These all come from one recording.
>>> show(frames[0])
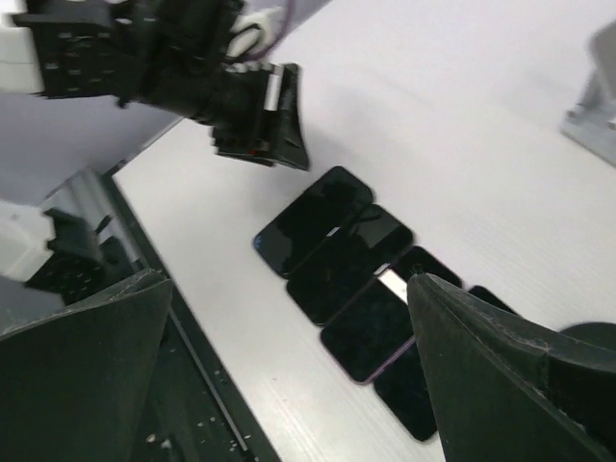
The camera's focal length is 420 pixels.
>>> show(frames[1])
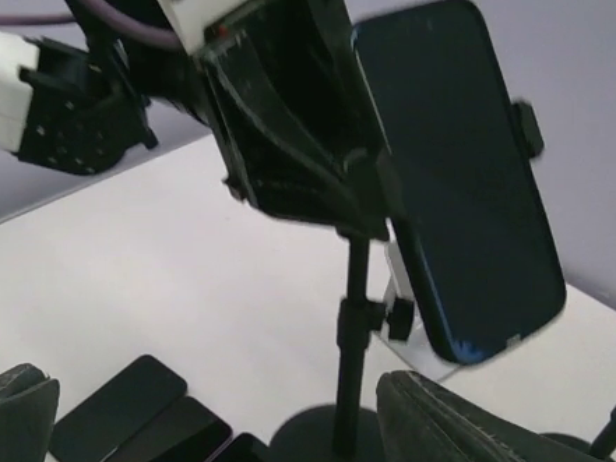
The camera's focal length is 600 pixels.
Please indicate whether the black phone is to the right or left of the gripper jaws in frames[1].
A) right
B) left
A) right
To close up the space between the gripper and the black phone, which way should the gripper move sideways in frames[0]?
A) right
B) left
A) right
